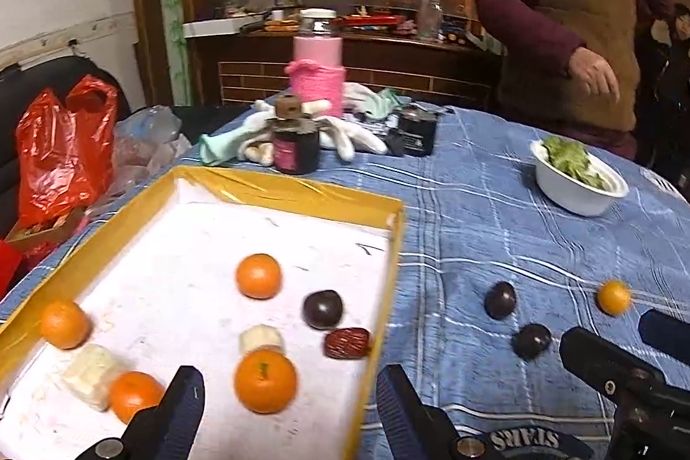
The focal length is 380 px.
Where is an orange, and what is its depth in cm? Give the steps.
Pixel: (265, 380)
Endpoints: (234, 381), (297, 381)
Size in pixels = 297 - 234 = 63 px
Actual size ≈ 3.5 cm
Distance = focal length * actual size / size in pixels = 380 * 3.5 / 63 = 21.1 cm
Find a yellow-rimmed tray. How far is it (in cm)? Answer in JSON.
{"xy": [154, 285], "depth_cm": 29.4}
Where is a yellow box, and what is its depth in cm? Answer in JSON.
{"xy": [278, 192], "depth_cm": 35.1}
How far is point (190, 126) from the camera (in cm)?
112.8
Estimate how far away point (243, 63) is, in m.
1.233
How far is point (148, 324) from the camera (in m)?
0.263
